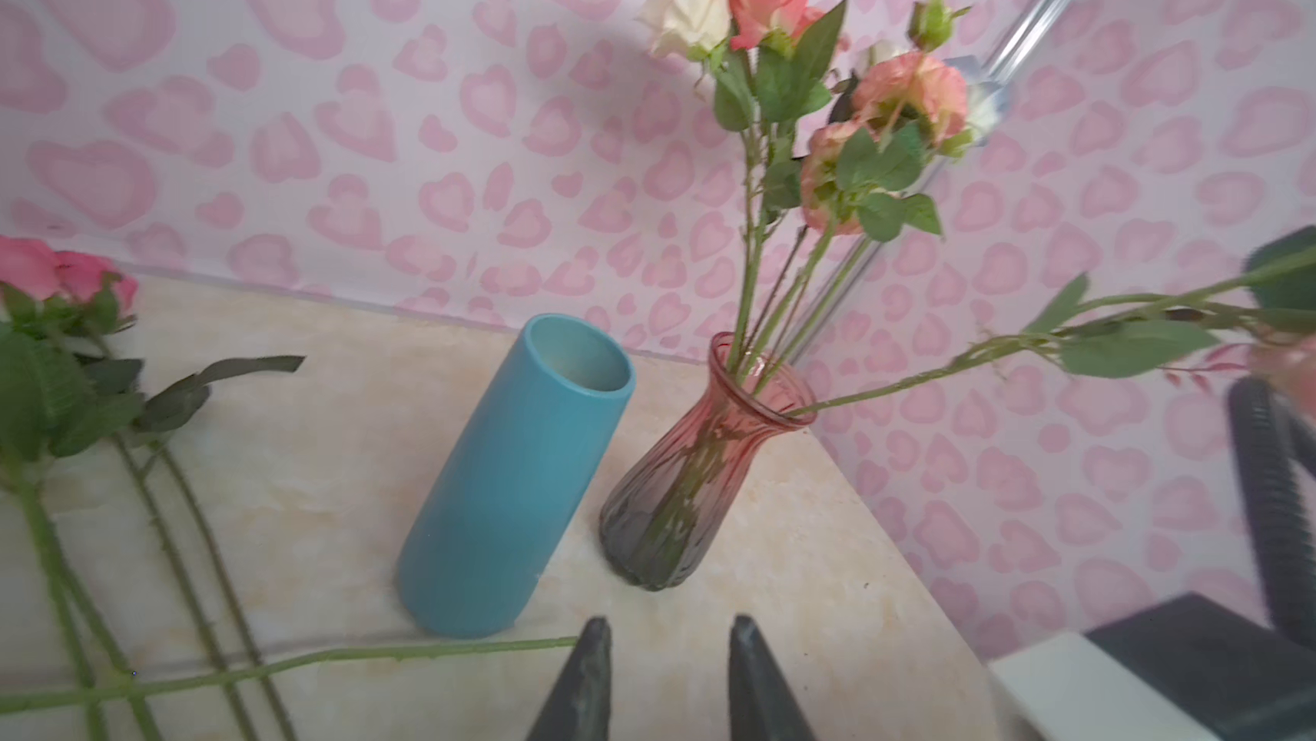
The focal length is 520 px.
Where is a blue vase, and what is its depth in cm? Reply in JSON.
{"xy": [504, 499], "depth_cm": 29.7}
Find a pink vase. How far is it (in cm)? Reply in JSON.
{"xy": [673, 496], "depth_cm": 42.9}
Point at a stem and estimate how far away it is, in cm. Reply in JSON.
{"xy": [176, 685], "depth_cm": 27.2}
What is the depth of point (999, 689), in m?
0.110
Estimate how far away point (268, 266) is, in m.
0.520
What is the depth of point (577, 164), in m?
0.597
